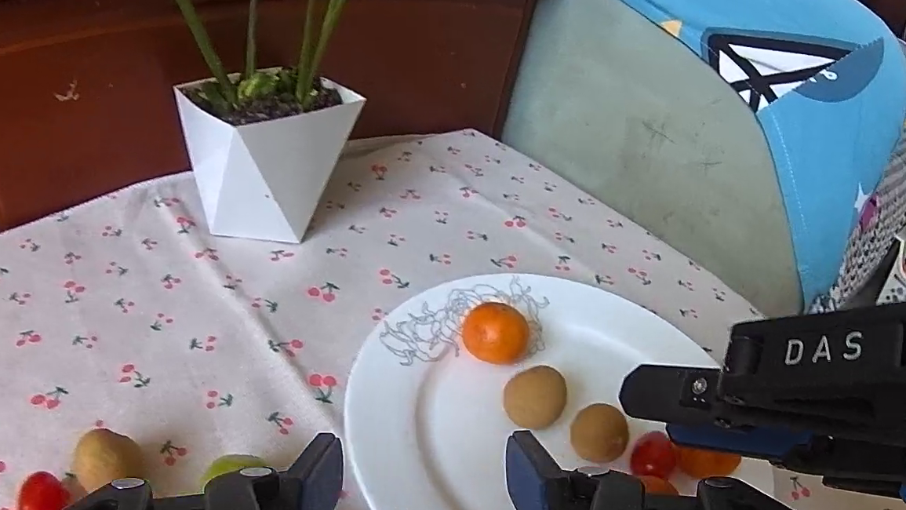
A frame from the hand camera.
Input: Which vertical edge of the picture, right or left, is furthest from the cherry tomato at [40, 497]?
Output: Right
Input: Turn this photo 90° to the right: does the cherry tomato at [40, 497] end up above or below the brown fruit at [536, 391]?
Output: Above
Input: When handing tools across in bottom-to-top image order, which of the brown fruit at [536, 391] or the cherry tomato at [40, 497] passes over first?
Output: The cherry tomato
